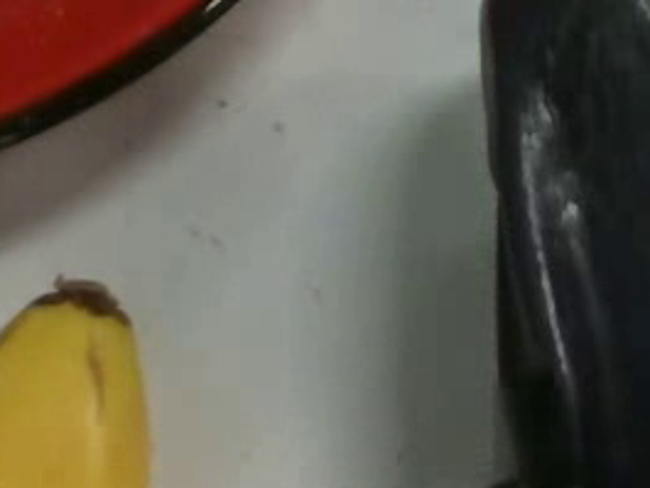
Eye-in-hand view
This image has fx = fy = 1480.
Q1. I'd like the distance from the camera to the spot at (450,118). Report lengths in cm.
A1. Around 23.8 cm

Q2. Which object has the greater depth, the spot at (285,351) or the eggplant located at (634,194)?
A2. The spot at (285,351)

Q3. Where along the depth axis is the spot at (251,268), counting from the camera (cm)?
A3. Around 23.9 cm

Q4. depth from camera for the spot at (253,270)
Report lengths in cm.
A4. Around 23.8 cm

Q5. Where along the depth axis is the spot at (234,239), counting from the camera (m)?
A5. Around 0.239 m

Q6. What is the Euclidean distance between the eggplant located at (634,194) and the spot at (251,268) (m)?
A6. Around 0.084 m

